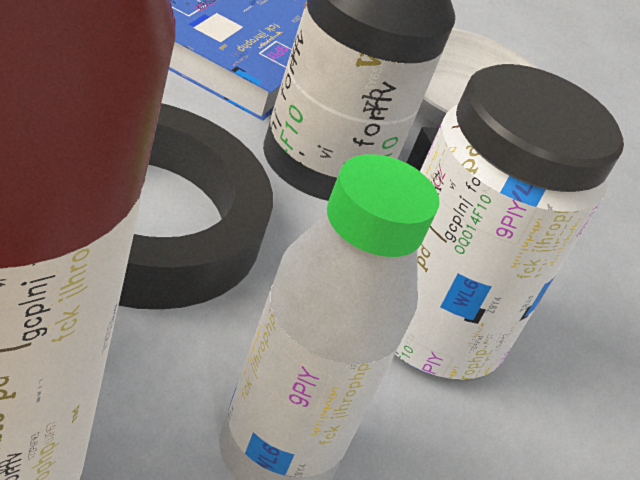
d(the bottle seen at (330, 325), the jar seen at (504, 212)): 9.3 centimetres
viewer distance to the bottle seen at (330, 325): 28.6 centimetres
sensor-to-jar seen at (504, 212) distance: 34.6 centimetres
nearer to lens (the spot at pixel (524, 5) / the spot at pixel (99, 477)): The spot at pixel (99, 477)
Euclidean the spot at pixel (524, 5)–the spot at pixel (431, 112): 23.0 centimetres
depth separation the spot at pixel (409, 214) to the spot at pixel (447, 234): 9.0 centimetres
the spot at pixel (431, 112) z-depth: 52.7 centimetres
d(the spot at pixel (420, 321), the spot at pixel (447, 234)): 4.3 centimetres
